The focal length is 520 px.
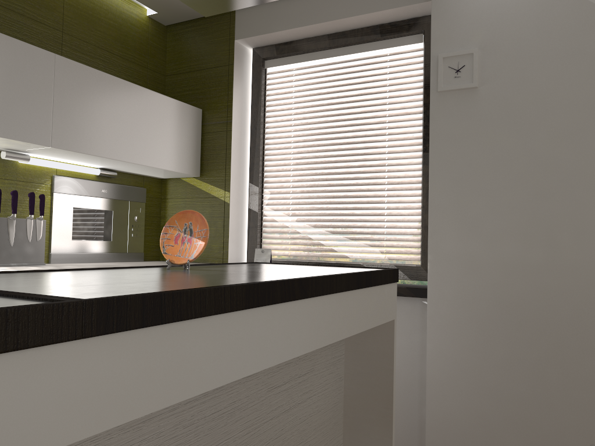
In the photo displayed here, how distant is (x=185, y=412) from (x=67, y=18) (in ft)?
7.95

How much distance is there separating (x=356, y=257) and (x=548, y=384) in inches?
45.8

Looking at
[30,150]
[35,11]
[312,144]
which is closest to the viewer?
[30,150]

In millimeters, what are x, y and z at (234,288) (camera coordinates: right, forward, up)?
(-127, 1036, -133)

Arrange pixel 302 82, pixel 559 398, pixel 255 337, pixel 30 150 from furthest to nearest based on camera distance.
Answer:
pixel 302 82, pixel 30 150, pixel 559 398, pixel 255 337

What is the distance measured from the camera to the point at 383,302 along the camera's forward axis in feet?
6.11

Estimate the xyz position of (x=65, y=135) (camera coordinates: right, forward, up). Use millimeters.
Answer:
(-1080, 2403, 408)

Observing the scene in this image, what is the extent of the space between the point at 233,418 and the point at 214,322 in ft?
1.75

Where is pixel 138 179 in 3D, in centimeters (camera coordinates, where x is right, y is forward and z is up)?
(-101, 325, 27)

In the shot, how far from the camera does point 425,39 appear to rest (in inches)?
110

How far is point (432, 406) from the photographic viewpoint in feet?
7.96

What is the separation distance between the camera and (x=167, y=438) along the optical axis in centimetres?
117

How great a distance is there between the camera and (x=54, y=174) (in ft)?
8.95

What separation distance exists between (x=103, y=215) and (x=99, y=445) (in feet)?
7.16

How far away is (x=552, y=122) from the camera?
7.36 feet

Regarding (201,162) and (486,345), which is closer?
(486,345)

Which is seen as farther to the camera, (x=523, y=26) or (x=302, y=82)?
(x=302, y=82)

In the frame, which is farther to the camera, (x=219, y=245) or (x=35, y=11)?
(x=219, y=245)

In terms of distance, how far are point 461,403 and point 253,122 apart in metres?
2.03

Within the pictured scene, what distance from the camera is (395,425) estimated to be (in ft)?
8.60

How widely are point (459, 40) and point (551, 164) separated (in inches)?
28.6

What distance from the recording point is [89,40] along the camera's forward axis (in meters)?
2.92

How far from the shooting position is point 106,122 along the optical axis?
8.56 ft
